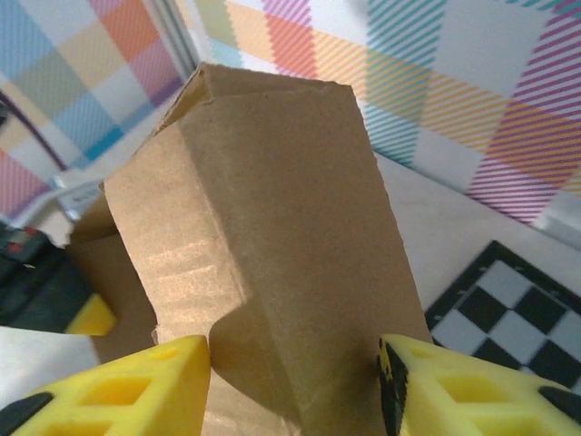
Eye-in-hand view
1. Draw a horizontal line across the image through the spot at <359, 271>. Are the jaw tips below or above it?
The jaw tips appear below the spot at <359, 271> in the image.
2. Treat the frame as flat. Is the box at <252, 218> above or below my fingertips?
In the frame, the box at <252, 218> is above the fingertips.
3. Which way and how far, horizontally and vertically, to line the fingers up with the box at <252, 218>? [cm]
Just 0.9 centimetres left and 3.7 centimetres up.
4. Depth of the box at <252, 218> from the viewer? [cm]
Depth: 8.1 centimetres.
